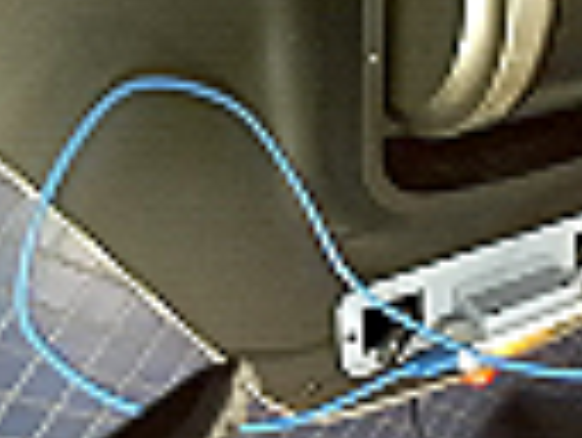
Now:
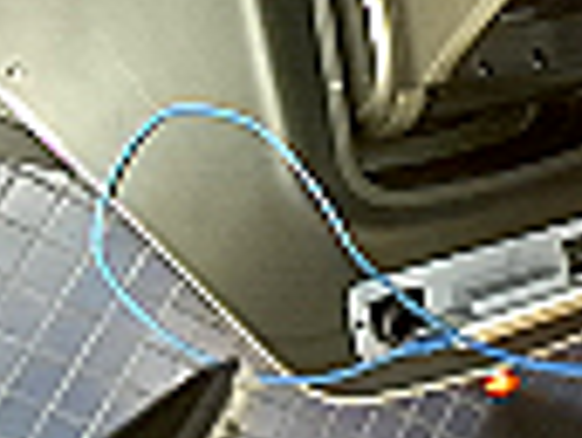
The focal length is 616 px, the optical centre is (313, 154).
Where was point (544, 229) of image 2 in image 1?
[557, 223]
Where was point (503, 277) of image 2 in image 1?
[507, 276]
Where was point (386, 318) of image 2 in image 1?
[381, 332]
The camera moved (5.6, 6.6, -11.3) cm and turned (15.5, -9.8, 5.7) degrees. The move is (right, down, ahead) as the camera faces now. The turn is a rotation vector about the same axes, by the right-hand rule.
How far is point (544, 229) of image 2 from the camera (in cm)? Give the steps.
In image 1: (557, 223)
Lens distortion: small
With the camera's turn undone = (557, 223) rotated by (-15.5, 9.8, -5.7) degrees = (728, 382)
Parallax in x = 728 - 544 = 184 px
Pixels from centre = 728 - 313 = 415 px
Depth = (focal length * move right - pixels from centre * move ahead) / parallax = (616 * 5.6 - 415 * (-11.3)) / 184 = (3449.6 - (-4689.5)) / 184 = 8139.1 / 184 = 44.2 cm
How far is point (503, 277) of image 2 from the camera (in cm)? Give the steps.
In image 1: (507, 276)
Lens distortion: small
With the camera's turn undone = (507, 276) rotated by (-15.5, 9.8, -5.7) degrees = (680, 452)
Parallax in x = 680 - 503 = 177 px
Pixels from centre = 680 - 313 = 367 px
Depth = (focal length * move right - pixels from centre * move ahead) / parallax = (616 * 5.6 - 367 * (-11.3)) / 177 = (3449.6 - (-4147.1)) / 177 = 7596.7 / 177 = 42.9 cm
